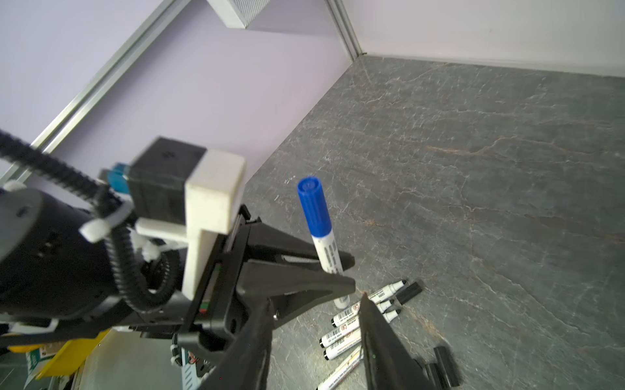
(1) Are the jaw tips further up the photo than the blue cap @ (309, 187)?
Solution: no
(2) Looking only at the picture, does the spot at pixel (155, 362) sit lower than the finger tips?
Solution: yes
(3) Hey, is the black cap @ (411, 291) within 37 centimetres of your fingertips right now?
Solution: yes
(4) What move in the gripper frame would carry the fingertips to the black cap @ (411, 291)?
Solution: right 13.1 centimetres, down 16.5 centimetres, forward 14.3 centimetres
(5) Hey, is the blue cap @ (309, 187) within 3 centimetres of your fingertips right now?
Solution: no
